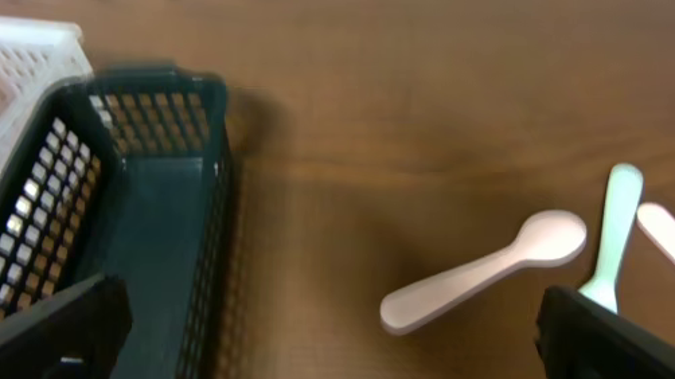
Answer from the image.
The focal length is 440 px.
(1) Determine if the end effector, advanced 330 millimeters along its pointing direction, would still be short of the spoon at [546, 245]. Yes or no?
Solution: no
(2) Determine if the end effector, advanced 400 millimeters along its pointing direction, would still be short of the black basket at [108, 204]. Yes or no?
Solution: no
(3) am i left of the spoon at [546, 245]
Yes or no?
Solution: yes
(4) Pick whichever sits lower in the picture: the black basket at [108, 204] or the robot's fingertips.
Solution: In the picture, the robot's fingertips appear lower than the black basket at [108, 204].
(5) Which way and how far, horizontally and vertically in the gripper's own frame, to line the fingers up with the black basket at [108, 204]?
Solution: Go 0.173 meters to the left and 0.105 meters down.
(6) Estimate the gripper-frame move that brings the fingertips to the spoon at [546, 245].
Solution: The fingertips will meet the spoon at [546, 245] after a gripper-frame move of 0.149 meters to the right, 0.111 meters down and 0.176 meters forward.
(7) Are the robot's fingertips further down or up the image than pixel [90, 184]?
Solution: In the image, the robot's fingertips appear further down.
